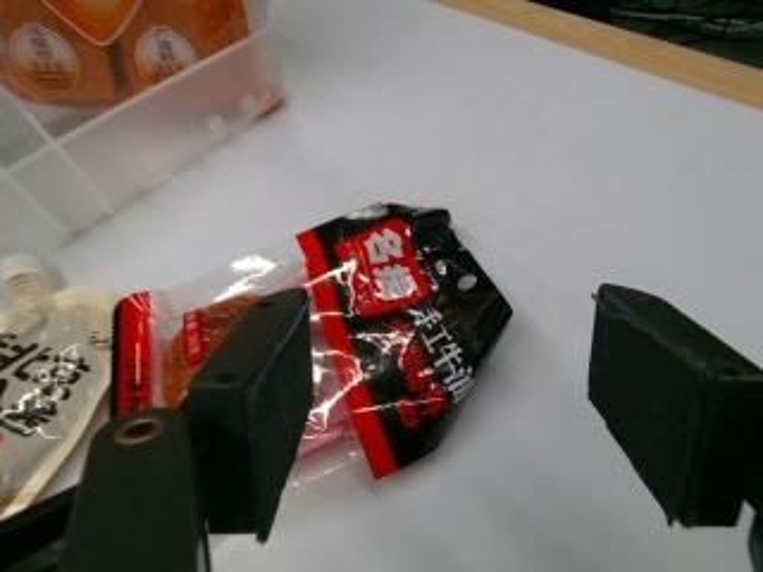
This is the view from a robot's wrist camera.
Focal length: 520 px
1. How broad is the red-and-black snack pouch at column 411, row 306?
My estimate is 0.066 m.
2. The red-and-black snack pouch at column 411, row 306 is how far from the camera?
Somewhere near 0.204 m.
